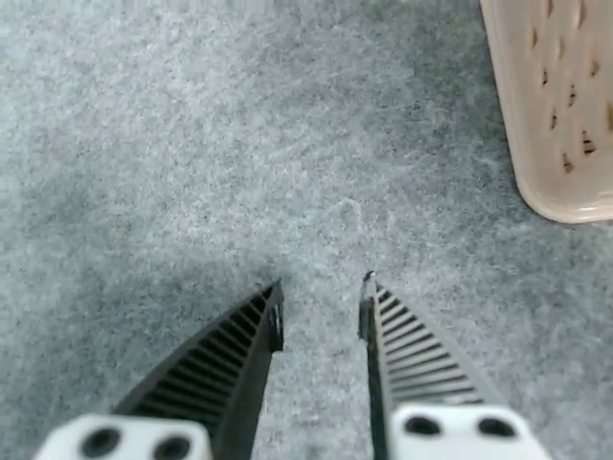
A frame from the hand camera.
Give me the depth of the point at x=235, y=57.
roughly 20.7 centimeters
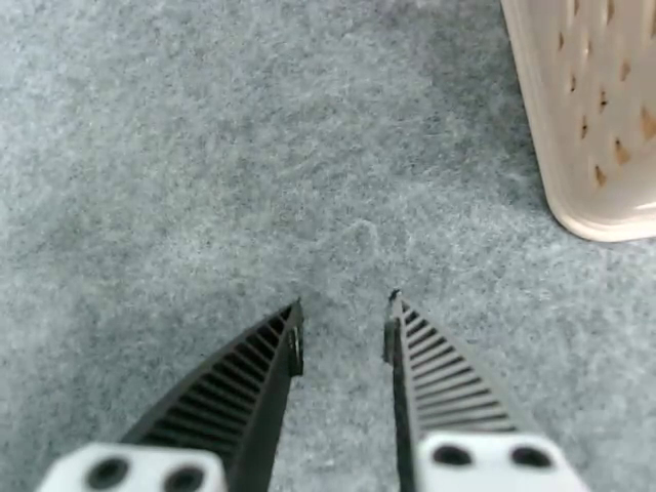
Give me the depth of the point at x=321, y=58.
roughly 19.9 centimeters
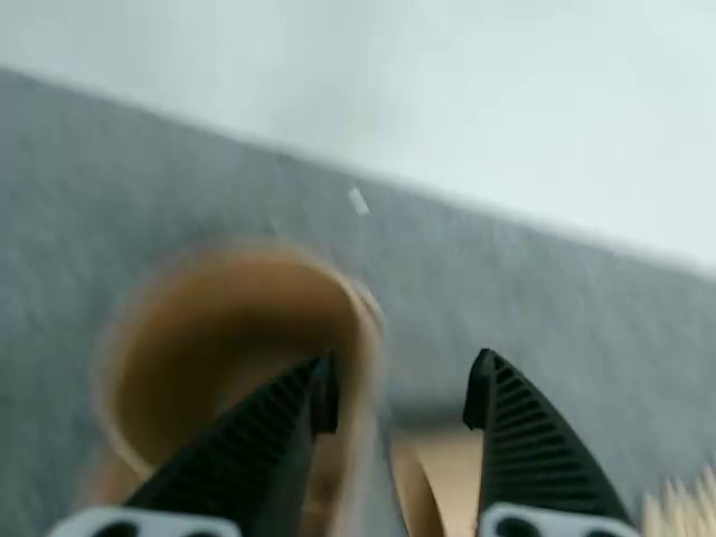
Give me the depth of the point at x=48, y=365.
roughly 31.5 centimeters
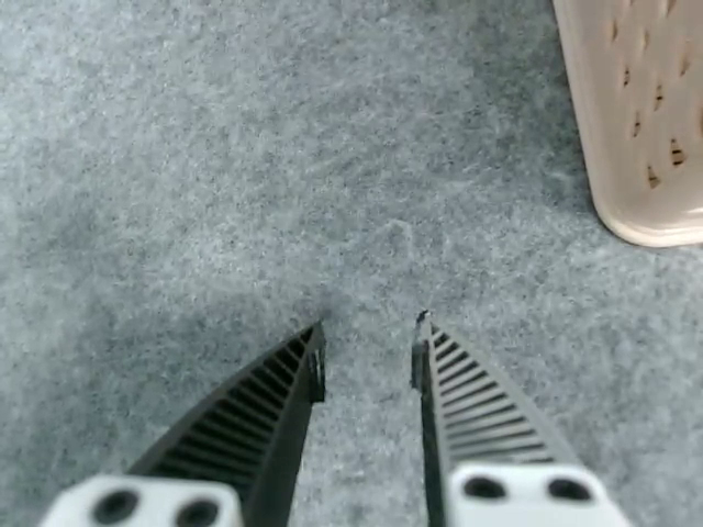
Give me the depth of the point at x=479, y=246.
roughly 17.1 centimeters
